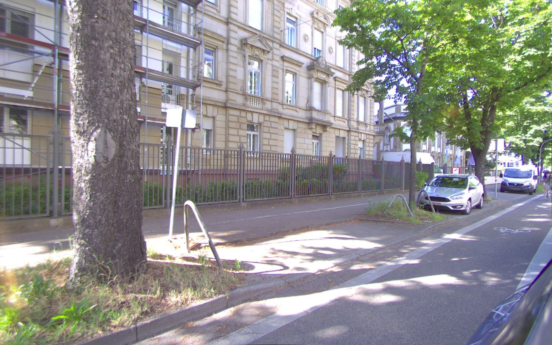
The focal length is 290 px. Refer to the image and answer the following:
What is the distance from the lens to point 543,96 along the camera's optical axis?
1053 inches

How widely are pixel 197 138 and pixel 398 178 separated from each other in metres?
12.4

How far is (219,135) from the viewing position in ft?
52.2

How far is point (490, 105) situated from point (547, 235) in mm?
10769

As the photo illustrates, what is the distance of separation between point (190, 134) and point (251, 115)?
13.4 feet

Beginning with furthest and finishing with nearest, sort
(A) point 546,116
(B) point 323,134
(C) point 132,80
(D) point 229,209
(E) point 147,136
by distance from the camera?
(A) point 546,116 > (B) point 323,134 > (E) point 147,136 > (D) point 229,209 > (C) point 132,80

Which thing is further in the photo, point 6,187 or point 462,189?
point 462,189

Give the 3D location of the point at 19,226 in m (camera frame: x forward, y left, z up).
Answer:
(5.88, 5.21, -1.14)

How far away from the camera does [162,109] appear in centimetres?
1384

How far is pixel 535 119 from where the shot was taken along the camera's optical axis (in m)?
25.9

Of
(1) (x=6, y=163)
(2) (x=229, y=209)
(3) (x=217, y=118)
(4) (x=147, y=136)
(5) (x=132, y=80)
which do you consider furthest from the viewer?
(3) (x=217, y=118)

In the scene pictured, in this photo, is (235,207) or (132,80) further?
(235,207)

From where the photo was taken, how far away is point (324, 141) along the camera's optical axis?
22224 millimetres

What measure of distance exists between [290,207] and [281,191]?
155 centimetres

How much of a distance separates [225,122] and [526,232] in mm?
13419

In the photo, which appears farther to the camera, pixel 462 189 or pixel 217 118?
pixel 217 118

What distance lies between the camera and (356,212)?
966 centimetres

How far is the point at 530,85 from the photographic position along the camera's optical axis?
56.8 ft

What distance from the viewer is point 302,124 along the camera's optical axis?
20546mm

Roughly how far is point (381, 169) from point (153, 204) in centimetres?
1272

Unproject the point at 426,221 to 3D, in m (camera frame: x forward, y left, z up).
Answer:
(8.41, -4.55, -1.48)

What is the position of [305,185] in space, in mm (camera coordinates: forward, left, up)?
(12458, -1445, -661)

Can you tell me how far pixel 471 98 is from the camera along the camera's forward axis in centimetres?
1734
